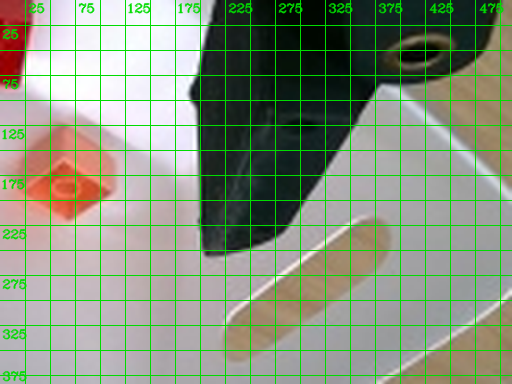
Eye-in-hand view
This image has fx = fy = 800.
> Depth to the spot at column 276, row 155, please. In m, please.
0.083 m
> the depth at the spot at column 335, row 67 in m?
0.078 m
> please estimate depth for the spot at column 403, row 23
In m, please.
0.070 m
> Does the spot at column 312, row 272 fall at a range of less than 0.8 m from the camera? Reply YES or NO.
YES
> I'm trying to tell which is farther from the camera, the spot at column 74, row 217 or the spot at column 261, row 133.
the spot at column 74, row 217
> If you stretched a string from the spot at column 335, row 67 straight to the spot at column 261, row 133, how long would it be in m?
0.009 m
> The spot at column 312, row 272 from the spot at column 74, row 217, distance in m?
0.162 m
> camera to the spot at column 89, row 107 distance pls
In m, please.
0.346 m
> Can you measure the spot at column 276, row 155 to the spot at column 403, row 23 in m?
0.019 m
